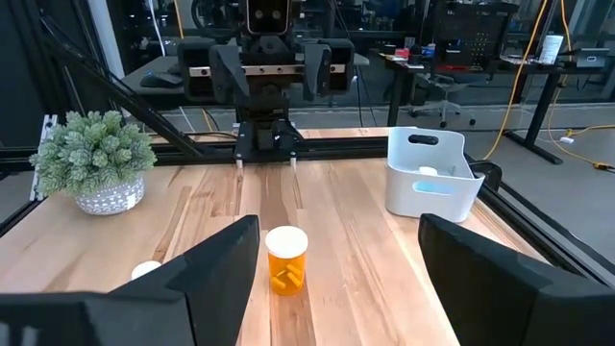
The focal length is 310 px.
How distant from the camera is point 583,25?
11.678ft

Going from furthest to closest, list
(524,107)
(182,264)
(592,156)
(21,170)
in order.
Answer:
(524,107)
(592,156)
(21,170)
(182,264)

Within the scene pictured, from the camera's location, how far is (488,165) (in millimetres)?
587

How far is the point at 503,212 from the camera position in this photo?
49.4cm

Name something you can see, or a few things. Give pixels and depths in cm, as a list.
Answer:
- amber bottle [286,259]: 32.1 cm

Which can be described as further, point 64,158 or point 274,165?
point 274,165

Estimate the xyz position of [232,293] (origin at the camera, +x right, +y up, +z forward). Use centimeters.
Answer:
(-2.1, -3.1, 8.0)

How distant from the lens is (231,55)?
1.019ft

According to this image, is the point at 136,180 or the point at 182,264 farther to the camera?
the point at 136,180

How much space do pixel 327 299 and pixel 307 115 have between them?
3.16m

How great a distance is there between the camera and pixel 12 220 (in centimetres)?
44.8

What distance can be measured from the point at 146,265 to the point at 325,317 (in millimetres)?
189

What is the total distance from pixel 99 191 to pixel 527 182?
2793 mm

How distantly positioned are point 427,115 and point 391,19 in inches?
43.92

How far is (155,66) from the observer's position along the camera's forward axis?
1054 mm

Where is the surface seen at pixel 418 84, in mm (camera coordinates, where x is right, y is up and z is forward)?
(1154, 1004, 3494)

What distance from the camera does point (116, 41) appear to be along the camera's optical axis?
2.90 meters

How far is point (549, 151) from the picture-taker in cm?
295.7
